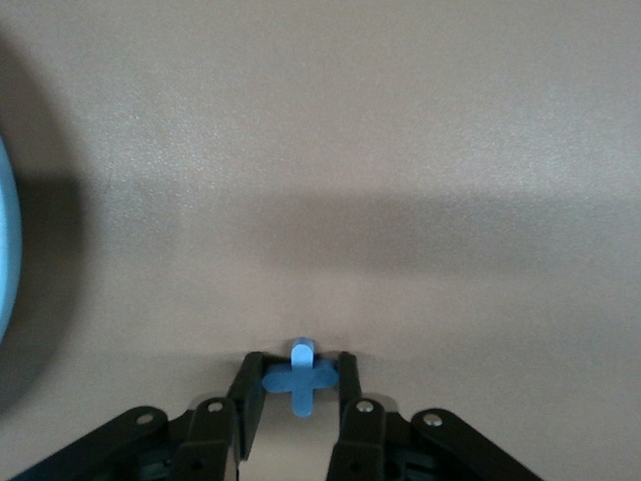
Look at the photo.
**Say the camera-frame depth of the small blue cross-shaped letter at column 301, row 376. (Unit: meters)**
~0.151 m.

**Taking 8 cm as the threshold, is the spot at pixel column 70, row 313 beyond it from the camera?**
Yes.

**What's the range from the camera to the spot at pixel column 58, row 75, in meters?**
~0.139 m.

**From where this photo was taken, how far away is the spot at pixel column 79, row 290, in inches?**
~5.9 in.

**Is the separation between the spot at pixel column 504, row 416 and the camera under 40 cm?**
Yes.

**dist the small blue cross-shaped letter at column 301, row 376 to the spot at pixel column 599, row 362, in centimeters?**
~12.5 cm.

